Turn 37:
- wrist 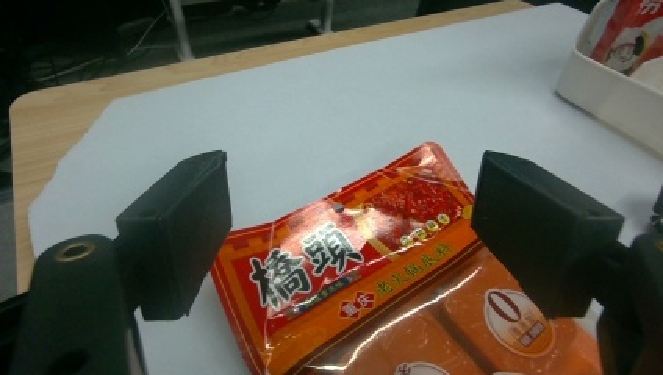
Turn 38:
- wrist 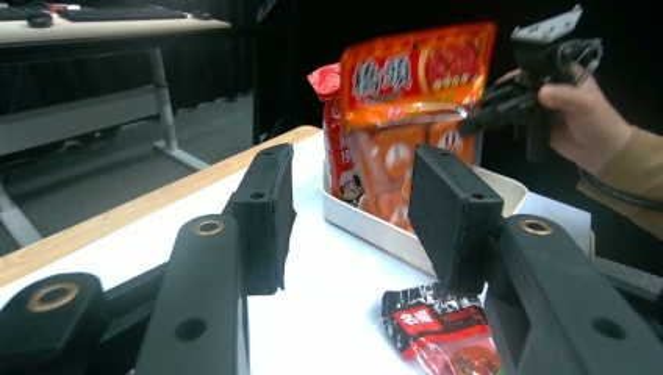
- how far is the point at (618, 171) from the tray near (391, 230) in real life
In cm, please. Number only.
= 27.3
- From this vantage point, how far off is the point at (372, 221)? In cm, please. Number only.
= 40.9
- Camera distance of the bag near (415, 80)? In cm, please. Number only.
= 36.8
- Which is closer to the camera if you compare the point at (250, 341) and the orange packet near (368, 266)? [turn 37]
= point at (250, 341)
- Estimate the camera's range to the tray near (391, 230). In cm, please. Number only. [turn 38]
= 39.7
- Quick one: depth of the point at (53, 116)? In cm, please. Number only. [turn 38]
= 144.8
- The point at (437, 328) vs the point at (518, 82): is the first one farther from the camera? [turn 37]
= no
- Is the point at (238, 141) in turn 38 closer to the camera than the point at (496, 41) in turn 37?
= no
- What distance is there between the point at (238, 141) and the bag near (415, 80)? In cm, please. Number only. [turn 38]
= 190.1
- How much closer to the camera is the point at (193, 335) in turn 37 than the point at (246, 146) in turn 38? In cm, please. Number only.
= 191.3
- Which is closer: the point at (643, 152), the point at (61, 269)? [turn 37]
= point at (61, 269)
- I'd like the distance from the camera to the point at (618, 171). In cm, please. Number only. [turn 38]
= 39.2
